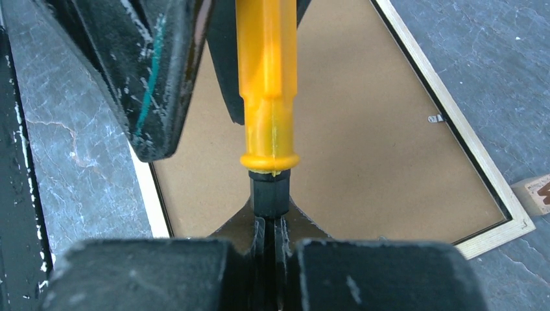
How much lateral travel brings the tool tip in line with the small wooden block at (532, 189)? 0.244 m right
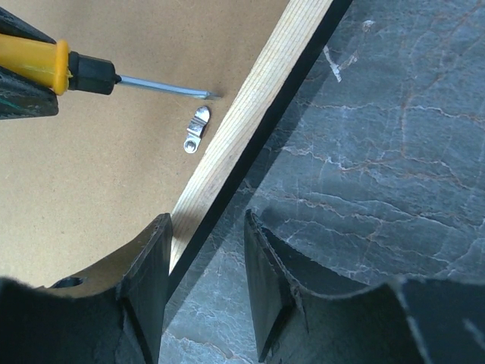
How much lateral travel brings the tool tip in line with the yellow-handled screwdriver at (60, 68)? 0.049 m left
